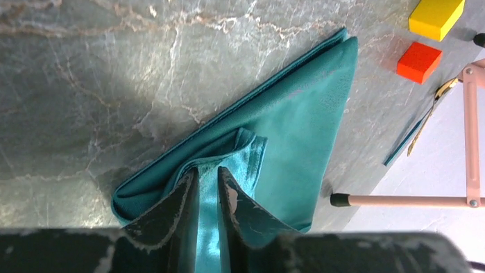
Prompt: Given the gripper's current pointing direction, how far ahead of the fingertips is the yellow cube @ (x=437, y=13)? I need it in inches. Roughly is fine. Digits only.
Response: 5

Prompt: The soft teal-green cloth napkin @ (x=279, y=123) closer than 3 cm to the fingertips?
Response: No

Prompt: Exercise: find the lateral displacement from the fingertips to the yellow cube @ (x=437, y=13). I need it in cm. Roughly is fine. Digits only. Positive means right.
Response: 17

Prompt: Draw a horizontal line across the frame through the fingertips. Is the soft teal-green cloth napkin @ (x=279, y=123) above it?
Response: Yes

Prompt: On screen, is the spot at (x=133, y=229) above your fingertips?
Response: No

